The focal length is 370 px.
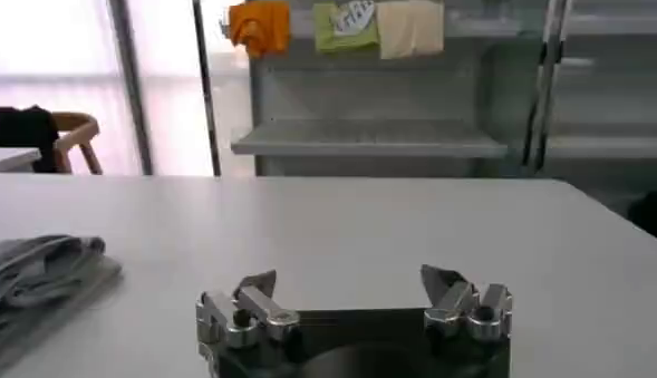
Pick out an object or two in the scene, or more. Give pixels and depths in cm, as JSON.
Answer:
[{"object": "grey shirt", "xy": [30, 272], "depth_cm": 34.2}]

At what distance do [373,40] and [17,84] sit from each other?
1950 millimetres

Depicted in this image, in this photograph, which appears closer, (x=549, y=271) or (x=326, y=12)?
(x=549, y=271)

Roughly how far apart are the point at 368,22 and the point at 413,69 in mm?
436

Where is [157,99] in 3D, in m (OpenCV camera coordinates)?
(-0.849, -0.443, 1.877)

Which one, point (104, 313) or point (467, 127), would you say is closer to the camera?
point (104, 313)

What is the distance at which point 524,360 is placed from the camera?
26.5 cm

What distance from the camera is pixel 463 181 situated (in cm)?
66.0

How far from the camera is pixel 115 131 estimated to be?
6.495 ft

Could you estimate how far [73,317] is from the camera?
32.6 centimetres

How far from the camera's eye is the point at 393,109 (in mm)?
1521

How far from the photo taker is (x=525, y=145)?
1062 mm

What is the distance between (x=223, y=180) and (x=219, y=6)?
1308mm

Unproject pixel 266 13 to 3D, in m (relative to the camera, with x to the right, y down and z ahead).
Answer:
(-0.183, -0.515, 1.107)

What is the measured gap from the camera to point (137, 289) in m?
0.365

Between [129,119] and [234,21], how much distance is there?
3.603 ft

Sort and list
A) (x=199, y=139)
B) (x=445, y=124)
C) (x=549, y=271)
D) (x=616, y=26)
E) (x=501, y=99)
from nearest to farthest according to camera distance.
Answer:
(x=549, y=271)
(x=616, y=26)
(x=501, y=99)
(x=445, y=124)
(x=199, y=139)

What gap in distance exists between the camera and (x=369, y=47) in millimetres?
1096
